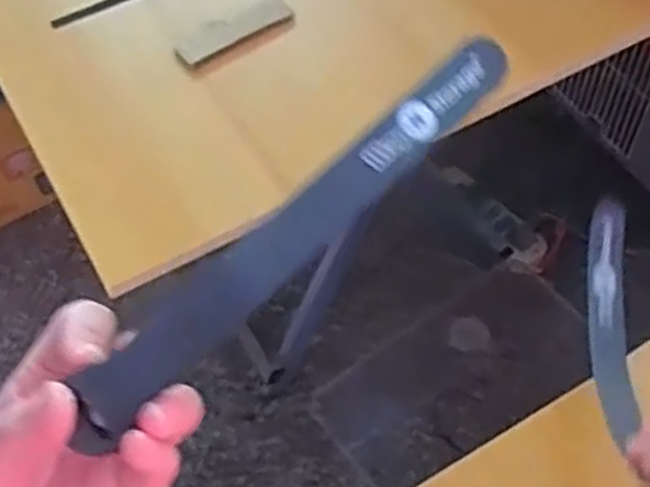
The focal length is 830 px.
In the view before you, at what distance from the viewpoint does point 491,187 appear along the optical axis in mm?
1404

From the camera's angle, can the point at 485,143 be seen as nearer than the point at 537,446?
No

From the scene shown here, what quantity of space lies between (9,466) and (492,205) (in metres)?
0.963

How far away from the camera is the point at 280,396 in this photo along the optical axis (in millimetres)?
1014

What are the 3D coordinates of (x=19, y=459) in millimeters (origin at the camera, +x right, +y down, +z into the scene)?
(-98, 69, 268)

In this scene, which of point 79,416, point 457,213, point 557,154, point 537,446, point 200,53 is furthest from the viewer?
point 557,154

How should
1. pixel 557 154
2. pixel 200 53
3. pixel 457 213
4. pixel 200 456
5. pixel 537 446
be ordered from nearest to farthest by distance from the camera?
pixel 537 446
pixel 200 53
pixel 200 456
pixel 457 213
pixel 557 154

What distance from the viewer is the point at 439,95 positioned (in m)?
0.298

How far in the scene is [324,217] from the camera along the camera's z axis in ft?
0.940

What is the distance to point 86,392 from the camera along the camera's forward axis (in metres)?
0.272

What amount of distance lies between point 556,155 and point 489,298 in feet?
1.342

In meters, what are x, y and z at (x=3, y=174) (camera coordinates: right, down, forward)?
(-0.442, -0.094, 1.152)

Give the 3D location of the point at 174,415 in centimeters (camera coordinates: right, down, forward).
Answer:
(-5.0, 5.6, 27.3)

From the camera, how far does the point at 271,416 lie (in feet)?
3.301

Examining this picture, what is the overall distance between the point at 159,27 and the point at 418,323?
56.5cm

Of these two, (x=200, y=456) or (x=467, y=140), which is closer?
(x=200, y=456)

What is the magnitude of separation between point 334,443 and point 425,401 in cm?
12.9

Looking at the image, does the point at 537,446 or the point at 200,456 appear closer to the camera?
the point at 537,446

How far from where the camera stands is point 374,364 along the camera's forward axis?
104.0cm

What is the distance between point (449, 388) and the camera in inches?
41.36

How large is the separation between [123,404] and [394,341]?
80.1cm

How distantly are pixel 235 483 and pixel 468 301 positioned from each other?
0.375m

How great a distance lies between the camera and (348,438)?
101.0 centimetres
